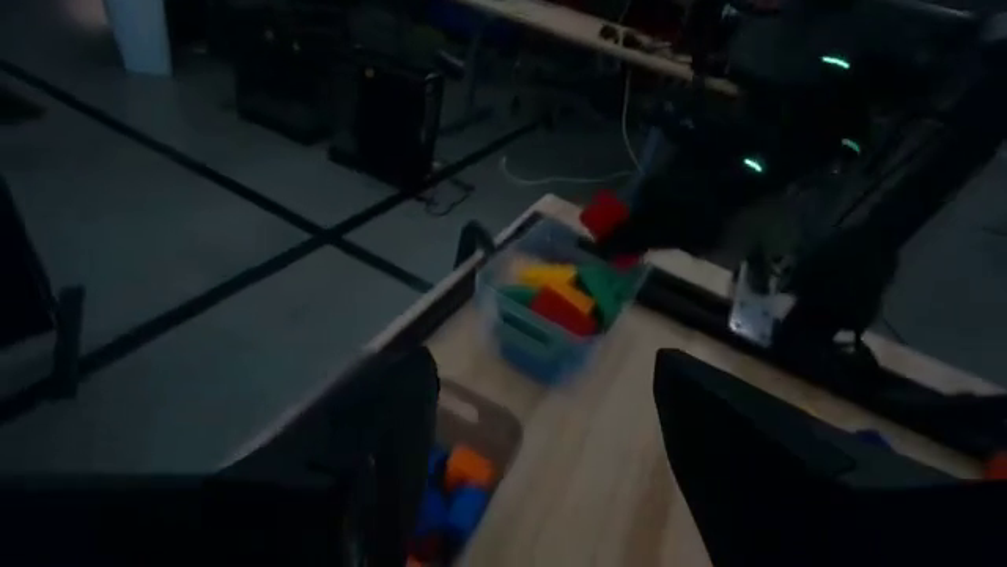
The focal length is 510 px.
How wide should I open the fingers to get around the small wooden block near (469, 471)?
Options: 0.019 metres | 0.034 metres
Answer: 0.034 metres
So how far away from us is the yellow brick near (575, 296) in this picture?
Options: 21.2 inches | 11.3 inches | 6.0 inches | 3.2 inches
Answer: 21.2 inches
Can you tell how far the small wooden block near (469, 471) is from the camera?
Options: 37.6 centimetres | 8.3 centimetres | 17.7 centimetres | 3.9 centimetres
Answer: 37.6 centimetres
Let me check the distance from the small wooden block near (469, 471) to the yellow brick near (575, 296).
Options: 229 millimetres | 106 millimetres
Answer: 229 millimetres
